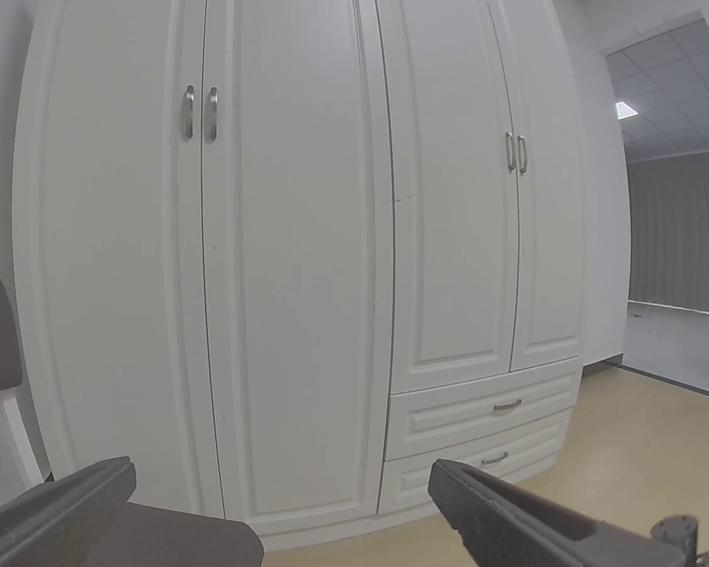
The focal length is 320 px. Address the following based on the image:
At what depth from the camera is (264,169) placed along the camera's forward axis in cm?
59.0

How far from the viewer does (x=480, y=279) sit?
0.824m

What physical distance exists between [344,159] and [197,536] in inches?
27.03

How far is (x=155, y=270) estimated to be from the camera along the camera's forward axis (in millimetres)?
520

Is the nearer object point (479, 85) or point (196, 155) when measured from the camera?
point (196, 155)

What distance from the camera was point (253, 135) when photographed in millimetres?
575

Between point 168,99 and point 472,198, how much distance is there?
0.712m

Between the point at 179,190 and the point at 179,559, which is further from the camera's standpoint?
the point at 179,190

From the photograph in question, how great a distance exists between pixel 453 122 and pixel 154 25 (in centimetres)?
70.2

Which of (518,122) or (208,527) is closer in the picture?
(208,527)

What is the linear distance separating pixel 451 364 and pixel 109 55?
3.383 ft

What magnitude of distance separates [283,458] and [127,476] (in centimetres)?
67.6

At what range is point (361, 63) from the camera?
65.4 cm

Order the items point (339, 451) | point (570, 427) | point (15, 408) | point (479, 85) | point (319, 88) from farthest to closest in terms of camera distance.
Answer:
point (570, 427)
point (479, 85)
point (339, 451)
point (319, 88)
point (15, 408)

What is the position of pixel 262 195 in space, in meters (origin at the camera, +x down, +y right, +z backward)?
(-0.171, -0.171, -0.592)

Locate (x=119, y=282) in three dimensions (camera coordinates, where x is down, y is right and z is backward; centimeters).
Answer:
(-0.8, -42.7, -49.3)

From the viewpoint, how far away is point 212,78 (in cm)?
53.2

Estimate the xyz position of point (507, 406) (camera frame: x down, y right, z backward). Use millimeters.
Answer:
(348, 459, -893)

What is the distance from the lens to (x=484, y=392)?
2.812 feet

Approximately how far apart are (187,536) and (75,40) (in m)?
0.890

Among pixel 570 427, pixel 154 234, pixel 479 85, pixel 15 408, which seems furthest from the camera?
pixel 570 427

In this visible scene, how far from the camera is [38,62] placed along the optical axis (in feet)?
1.233

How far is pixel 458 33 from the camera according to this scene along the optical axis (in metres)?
0.760
